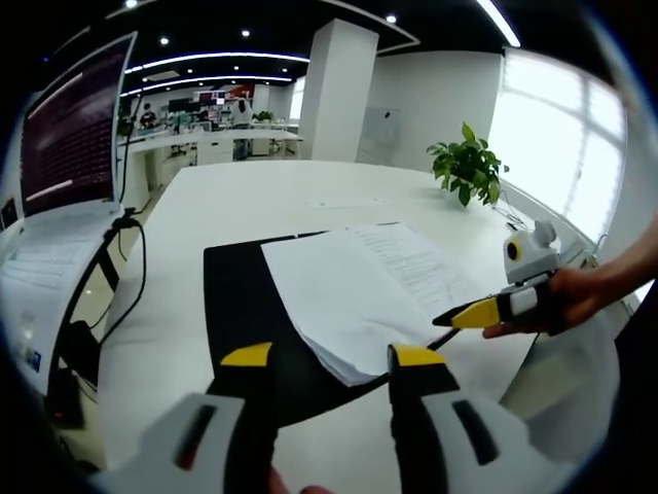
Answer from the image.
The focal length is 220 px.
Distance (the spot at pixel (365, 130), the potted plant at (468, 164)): 3.07 m
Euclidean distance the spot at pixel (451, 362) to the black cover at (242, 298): 0.31 m
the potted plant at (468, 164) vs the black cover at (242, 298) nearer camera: the black cover
